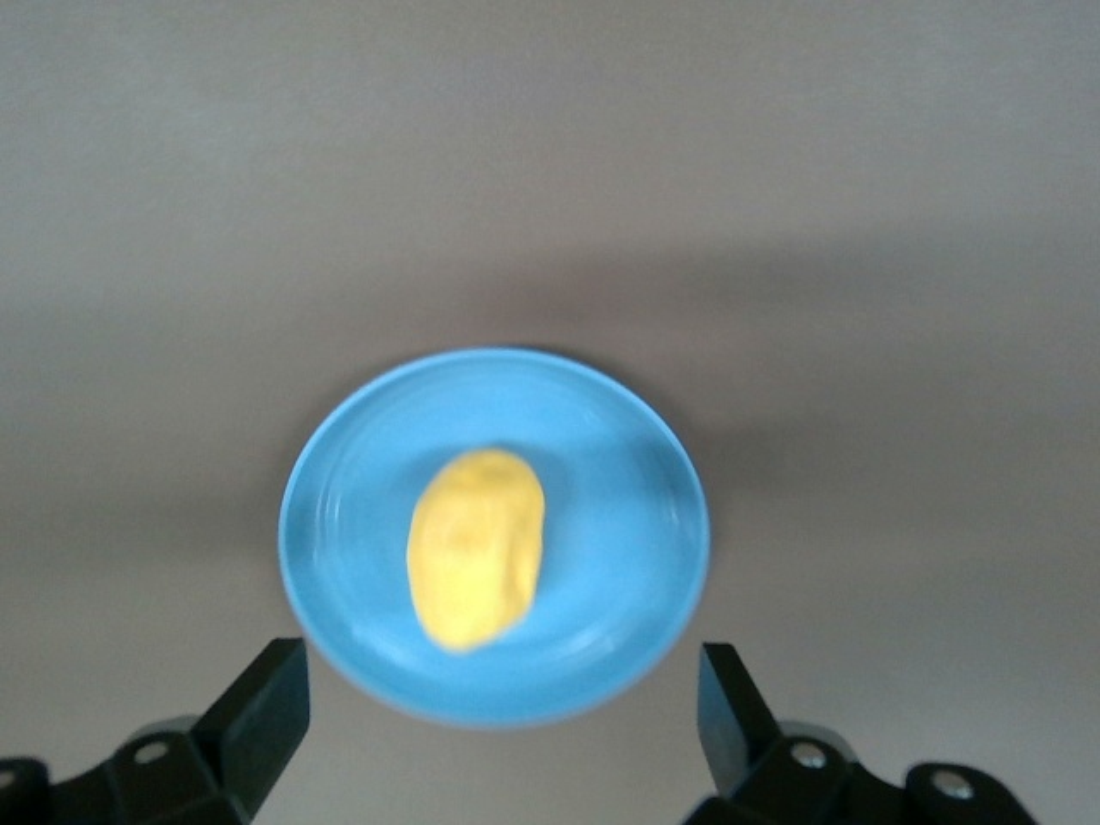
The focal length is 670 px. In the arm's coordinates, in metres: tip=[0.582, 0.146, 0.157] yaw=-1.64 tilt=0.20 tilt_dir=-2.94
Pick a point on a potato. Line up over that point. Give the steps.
Potato: pixel (475, 533)
Where the gripper would land: (509, 459)
Gap right in the image ≈ -0.015 m
Gap up in the image ≈ -0.024 m
Image right, in the arm's axes = (cos(yaw), sin(yaw)) = (cos(-1.64), sin(-1.64)) = (-0.069, -0.998)
Image up, in the arm's axes = (-sin(yaw), cos(yaw)) = (0.998, -0.069)
Move = gap right × image right + gap up × image up = -0.015 × (-0.069, -0.998) + (-0.024) × (0.998, -0.069) = (-0.023, 0.017) m
Target = tip + move = (0.582, 0.146) + (-0.023, 0.017) = (0.559, 0.163) m
Length of the move = √((-0.023)² + 0.017²) = 0.029 m
Already lined up (within 0.02 m)? 0.029 ≥ 0.02, so no
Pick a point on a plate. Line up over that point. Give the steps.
Plate: pixel (628, 528)
Where the gripper would land: (509, 459)
Gap right in the image ≈ 0.057 m
Gap up in the image ≈ -0.046 m
Image right, in the arm's axes = (cos(yaw), sin(yaw)) = (cos(-1.64), sin(-1.64)) = (-0.069, -0.998)
Image up, in the arm's axes = (-sin(yaw), cos(yaw)) = (0.998, -0.069)
Move = gap right × image right + gap up × image up = 0.057 × (-0.069, -0.998) + (-0.046) × (0.998, -0.069) = (-0.050, -0.054) m
Target = tip + move = (0.582, 0.146) + (-0.050, -0.054) = (0.532, 0.092) m
Length of the move = √((-0.050)² + (-0.054)²) = 0.074 m
Already lined up (within 0.02 m)? 0.074 ≥ 0.02, so no
